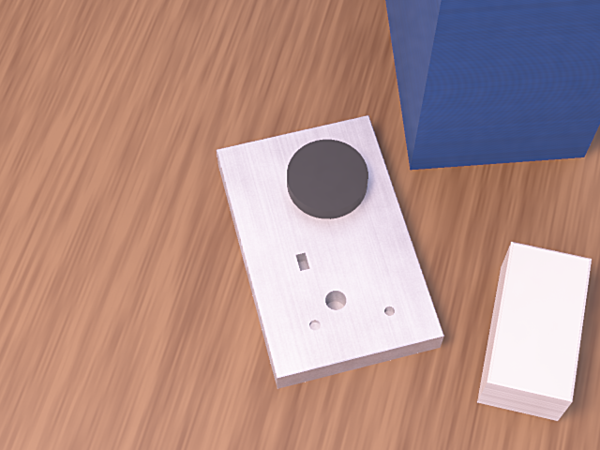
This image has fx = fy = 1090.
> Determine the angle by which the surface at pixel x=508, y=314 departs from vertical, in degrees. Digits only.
90
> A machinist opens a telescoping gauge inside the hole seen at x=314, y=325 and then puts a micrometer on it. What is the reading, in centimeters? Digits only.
0.6
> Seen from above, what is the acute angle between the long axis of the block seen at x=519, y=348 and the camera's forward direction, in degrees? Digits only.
14
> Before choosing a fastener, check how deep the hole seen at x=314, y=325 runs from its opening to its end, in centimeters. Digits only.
0.4
